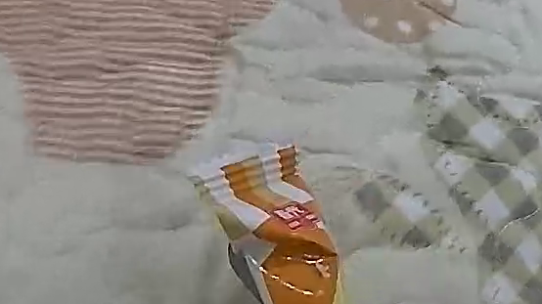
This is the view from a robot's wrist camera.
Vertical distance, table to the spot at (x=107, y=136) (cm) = 0.0
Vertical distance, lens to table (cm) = 13.8
